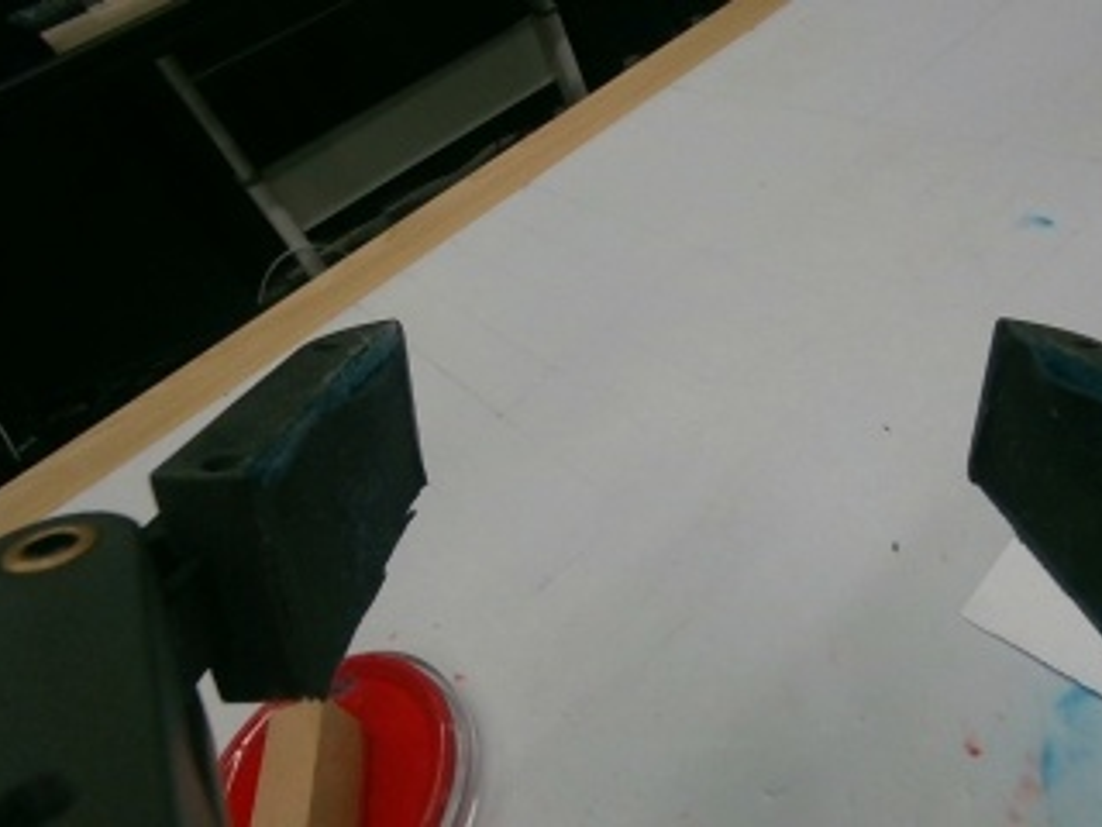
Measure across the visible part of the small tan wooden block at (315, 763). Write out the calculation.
Physical size ~ 2.4 cm
Opposite edges: (263, 763), (363, 763)
Size in the image = 363 - 263 = 100 px
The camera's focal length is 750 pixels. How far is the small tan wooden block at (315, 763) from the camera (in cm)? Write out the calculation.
Distance = focal length * physical size / size in the image = 750 * 2.4 / 100 = 18.0 cm
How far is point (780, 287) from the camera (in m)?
0.31
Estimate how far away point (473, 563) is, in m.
0.25
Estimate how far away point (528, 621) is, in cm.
23.1
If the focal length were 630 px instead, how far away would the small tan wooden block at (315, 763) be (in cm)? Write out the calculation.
Distance = focal length * physical size / size in the image = 630 * 2.4 / 100 = 15.1 cm
